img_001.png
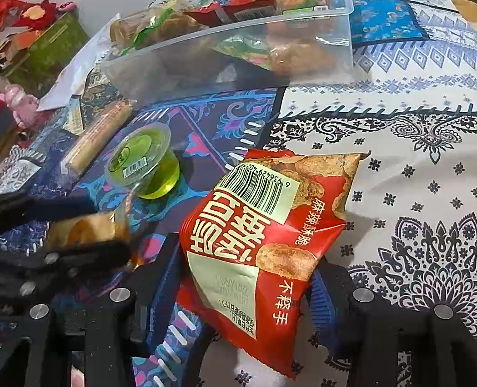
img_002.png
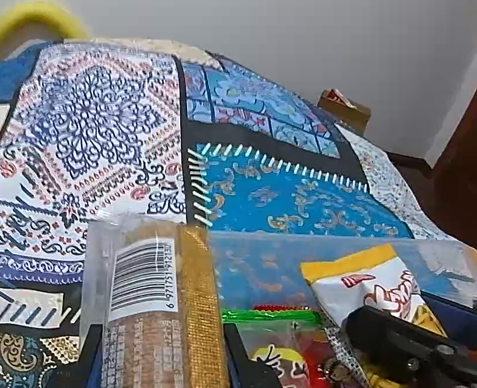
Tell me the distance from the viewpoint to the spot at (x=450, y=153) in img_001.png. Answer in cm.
11.9 cm from the camera.

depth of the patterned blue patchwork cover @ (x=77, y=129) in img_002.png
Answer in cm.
Around 28.1 cm.

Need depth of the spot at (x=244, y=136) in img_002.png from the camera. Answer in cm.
Roughly 35.2 cm from the viewpoint.

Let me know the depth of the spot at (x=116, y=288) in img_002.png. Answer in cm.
Close to 10.5 cm.

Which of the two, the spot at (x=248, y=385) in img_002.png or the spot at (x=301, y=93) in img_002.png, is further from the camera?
The spot at (x=301, y=93) in img_002.png is further away.

